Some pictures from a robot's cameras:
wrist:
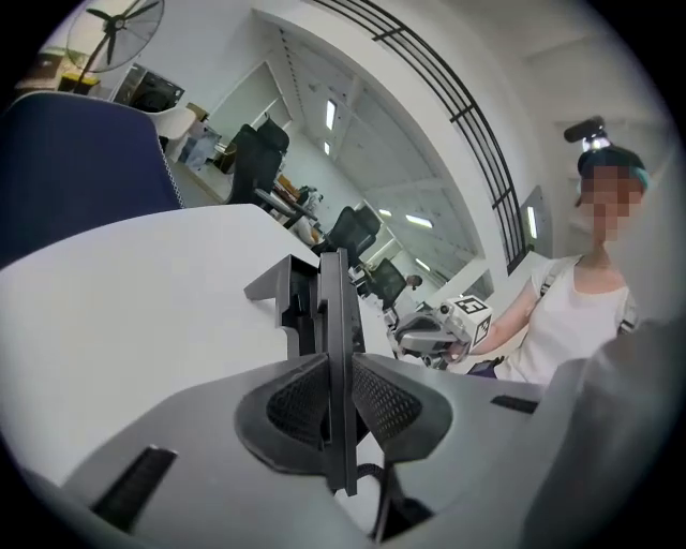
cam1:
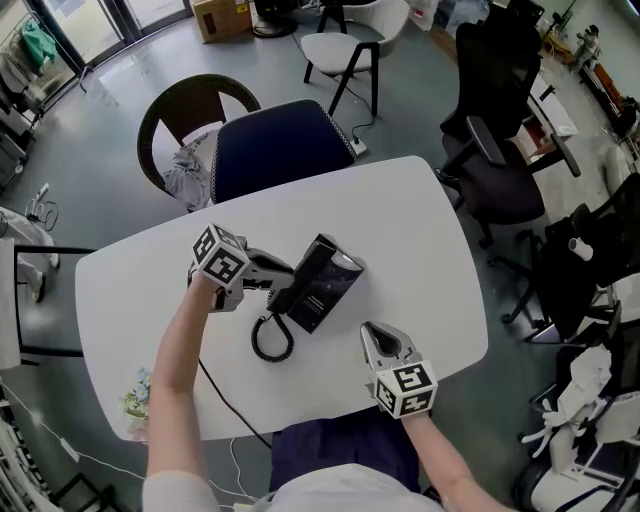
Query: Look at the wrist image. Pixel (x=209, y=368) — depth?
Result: 0.10 m
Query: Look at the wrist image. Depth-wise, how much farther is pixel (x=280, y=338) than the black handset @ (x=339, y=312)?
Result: 0.08 m
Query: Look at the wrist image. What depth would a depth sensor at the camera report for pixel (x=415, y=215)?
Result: 3.88 m
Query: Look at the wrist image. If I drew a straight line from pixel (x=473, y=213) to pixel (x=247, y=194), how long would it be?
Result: 2.85 m
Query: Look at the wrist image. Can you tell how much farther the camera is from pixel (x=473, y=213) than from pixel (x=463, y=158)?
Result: 0.39 m
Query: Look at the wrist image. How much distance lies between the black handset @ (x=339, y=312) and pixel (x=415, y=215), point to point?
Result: 4.55 m
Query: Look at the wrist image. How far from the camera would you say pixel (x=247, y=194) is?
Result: 0.90 m
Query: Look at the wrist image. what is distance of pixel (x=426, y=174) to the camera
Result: 2.42 m
